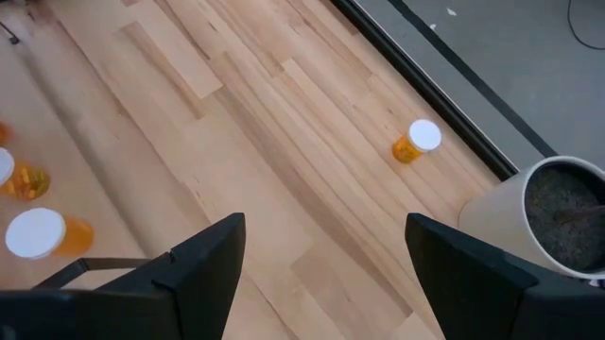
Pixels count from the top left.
Operator: If this photo were flipped vertically, which side would the white plant pot at <492, 220> be on, left or right?
Robot: right
Operator: Would the orange bottle at <44, 232> survive a crop that discards the right half of the image?
Robot: yes
Operator: Counting everything to the gripper's left as seen by the camera, is the orange bottle at <44, 232> one of the things counted?
Robot: yes
